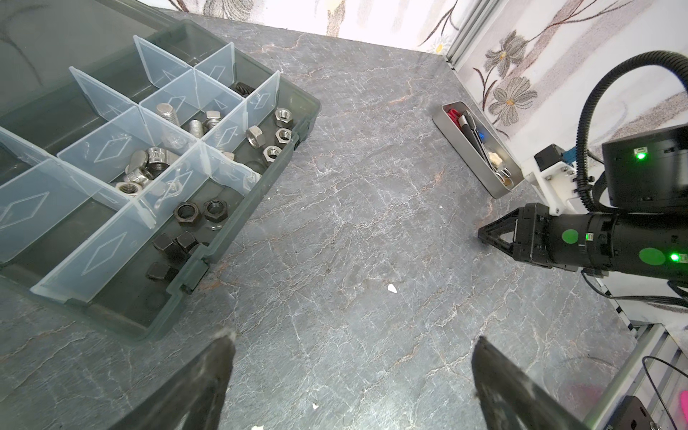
Are my finger tips less than 20cm off from the tray near column 77, row 233? Reply YES or NO.
=> NO.
